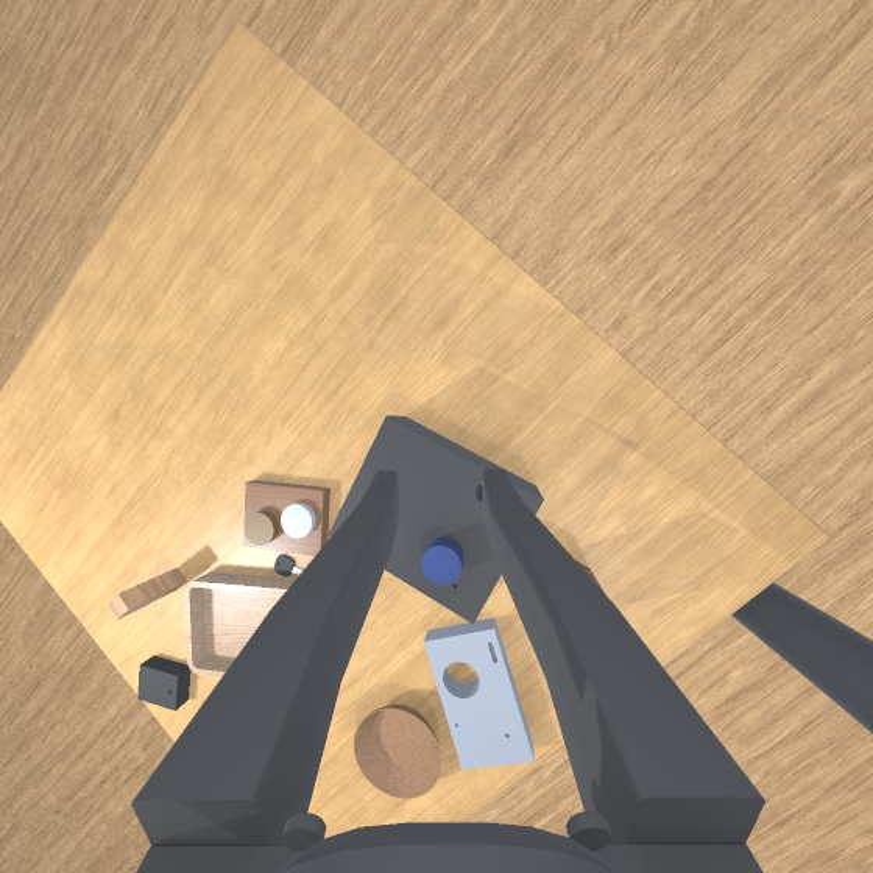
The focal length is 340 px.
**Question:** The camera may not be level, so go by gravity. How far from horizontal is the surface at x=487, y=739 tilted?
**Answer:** Around 0 deg.

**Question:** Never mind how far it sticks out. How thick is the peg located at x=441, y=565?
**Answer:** Around 3.5 cm.

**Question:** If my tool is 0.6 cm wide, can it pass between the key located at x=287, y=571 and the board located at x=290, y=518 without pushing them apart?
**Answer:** Yes.

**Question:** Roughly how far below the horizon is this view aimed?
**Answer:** Around 79 deg.

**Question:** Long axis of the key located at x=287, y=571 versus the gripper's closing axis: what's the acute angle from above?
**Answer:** Around 21 deg.

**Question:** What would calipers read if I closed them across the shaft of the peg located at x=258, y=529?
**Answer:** Around 3.9 cm.

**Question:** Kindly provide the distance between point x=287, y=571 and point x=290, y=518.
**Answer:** Around 7.9 cm.

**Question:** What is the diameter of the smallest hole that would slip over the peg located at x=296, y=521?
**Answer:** Around 3.9 cm.

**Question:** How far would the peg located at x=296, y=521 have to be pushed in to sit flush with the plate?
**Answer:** Around 0.8 cm.

